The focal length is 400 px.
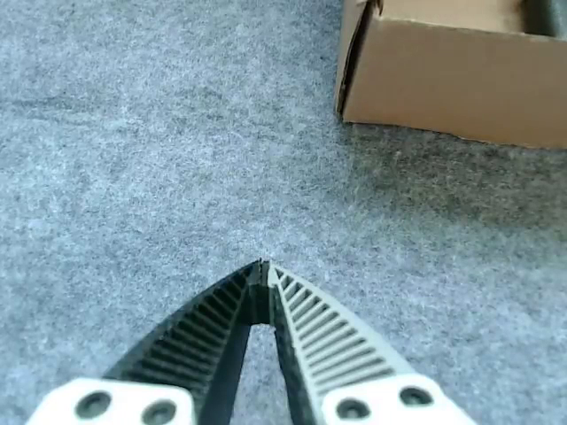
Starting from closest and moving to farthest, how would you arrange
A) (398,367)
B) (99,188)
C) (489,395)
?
(398,367), (489,395), (99,188)

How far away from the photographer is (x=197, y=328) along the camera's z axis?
9.7cm

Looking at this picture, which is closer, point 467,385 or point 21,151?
point 467,385

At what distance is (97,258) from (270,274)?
2.86 inches

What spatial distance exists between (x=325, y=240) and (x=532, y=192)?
0.272ft

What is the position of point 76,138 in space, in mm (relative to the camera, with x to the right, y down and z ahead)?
(-85, -30, 165)

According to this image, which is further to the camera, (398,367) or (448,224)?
(448,224)

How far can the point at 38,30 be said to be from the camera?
18.0 cm

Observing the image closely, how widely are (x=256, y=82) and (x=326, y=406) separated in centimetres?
13.5

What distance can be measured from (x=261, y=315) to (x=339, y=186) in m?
0.063

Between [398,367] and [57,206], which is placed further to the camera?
[57,206]

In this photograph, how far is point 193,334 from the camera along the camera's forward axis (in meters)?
0.095

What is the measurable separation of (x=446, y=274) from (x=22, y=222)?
0.533ft

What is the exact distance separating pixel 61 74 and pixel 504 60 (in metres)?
0.170

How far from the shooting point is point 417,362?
0.463 feet

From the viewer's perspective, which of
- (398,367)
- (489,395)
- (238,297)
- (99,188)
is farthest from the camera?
(99,188)

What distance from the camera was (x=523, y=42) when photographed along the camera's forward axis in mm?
103

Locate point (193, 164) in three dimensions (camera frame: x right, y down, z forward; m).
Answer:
(-0.036, -0.019, 0.161)

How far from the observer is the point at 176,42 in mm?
176

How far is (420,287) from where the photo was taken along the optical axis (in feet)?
0.485

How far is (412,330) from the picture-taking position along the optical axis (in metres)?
0.144

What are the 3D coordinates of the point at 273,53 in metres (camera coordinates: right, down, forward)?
(-0.004, -0.069, 0.175)

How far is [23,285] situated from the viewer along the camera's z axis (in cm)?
14.8
